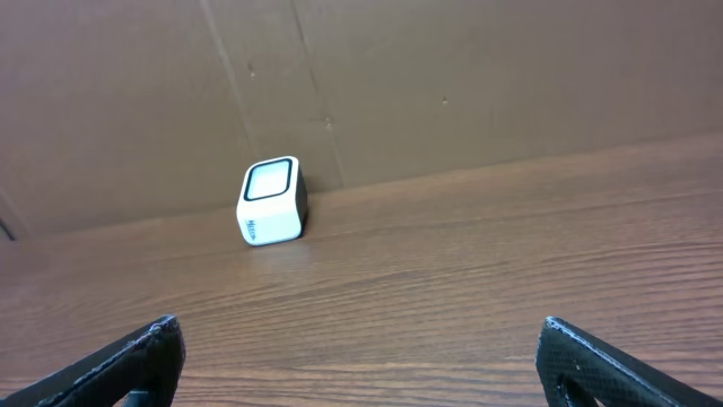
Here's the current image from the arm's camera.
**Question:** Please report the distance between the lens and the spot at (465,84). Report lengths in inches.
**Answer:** 22.1 inches

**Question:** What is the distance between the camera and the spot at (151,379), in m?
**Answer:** 0.082 metres

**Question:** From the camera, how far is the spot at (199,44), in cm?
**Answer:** 59.7 centimetres

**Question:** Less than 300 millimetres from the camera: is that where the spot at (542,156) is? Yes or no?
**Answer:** no

